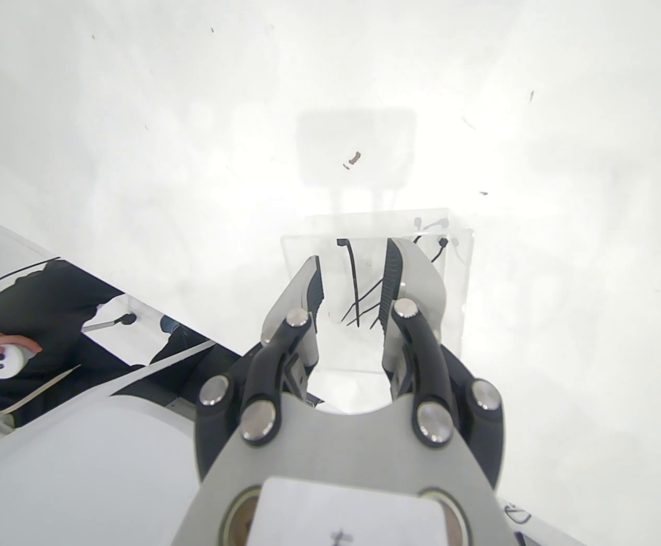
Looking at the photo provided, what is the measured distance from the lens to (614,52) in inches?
3.28

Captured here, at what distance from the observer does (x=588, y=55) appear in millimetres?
86

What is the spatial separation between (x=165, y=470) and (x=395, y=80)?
0.358 meters

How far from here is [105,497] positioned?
0.217m

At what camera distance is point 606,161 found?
0.101 meters

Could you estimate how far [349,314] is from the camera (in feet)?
0.610

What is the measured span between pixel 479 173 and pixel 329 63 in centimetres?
10.0

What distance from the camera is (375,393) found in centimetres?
22.0

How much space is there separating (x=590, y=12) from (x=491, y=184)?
76 mm

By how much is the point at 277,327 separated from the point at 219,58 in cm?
15.1

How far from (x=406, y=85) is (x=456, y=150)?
1.66 inches

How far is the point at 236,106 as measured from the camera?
0.137 metres

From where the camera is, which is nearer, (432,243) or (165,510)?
(432,243)

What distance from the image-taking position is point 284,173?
14.8 centimetres

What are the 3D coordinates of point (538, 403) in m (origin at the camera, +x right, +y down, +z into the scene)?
(0.166, 0.103, 0.180)

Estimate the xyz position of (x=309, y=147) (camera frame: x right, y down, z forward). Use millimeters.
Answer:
(-12, -76, 137)

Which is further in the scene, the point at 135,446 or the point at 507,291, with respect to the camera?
the point at 135,446

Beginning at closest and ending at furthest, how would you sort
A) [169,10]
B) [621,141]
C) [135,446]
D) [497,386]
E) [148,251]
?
[621,141]
[169,10]
[497,386]
[148,251]
[135,446]

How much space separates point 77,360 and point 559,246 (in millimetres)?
1124

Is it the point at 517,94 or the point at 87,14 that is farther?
the point at 87,14

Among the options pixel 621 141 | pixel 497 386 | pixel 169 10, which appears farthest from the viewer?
pixel 497 386

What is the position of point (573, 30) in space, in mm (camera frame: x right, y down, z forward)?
(107, -107, 84)

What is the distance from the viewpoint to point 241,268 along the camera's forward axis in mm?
193
